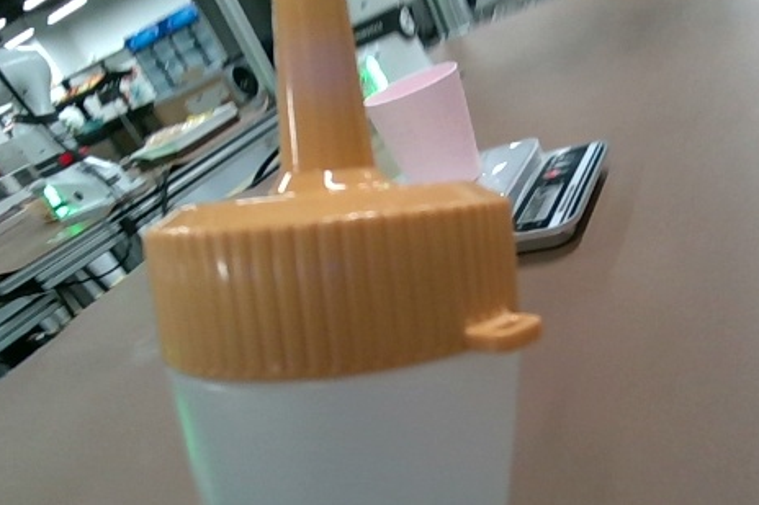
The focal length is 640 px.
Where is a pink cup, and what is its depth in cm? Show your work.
Location: (419, 115)
Opposite edges: (384, 139), (468, 119)
Size in the image = √((468 − 384)² + (139 − 119)²) = 86 px
Real size ≈ 6.4 cm
Depth = focal length × real size / size in the image = 640 × 6.4 / 86 = 47.6 cm
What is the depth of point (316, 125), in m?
0.084
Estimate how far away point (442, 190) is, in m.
0.079
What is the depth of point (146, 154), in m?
1.751
